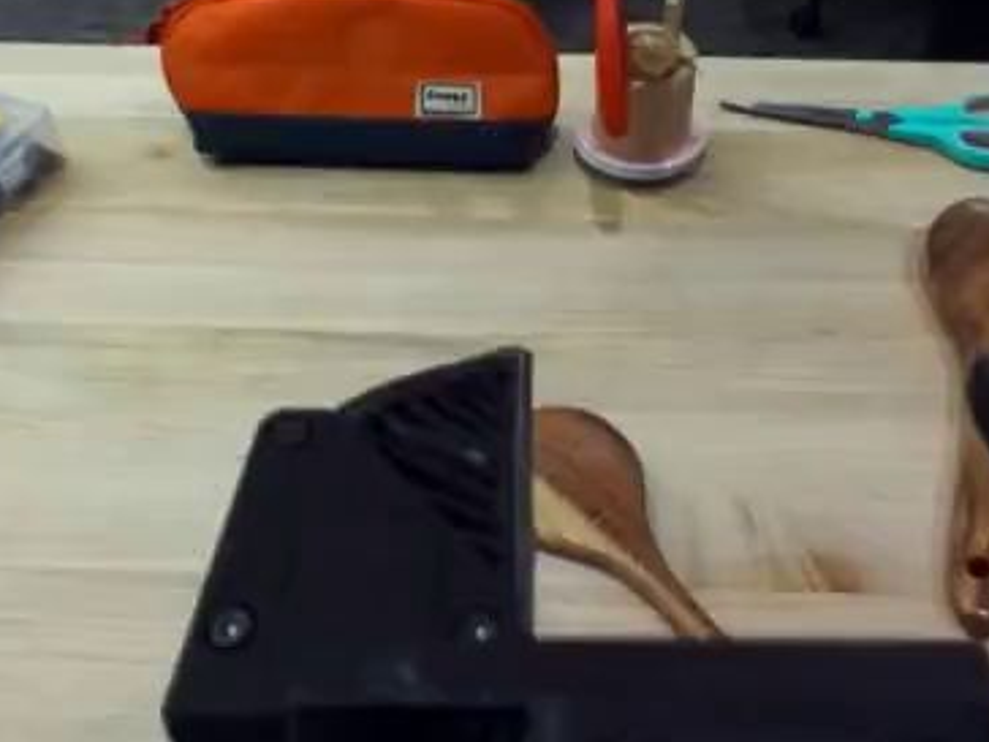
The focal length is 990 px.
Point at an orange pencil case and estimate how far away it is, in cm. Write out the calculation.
Location: (362, 69)
Edge pixels: (160, 69), (557, 77)
Size in pixels = sqrt((557 - 160)**2 + (77 - 69)**2) = 397 px
Real size ~ 23.4 cm
Distance = focal length * real size / size in pixels = 990 * 23.4 / 397 = 58.4 cm
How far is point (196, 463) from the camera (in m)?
0.452
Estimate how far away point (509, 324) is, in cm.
51.6
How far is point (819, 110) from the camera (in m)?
0.639
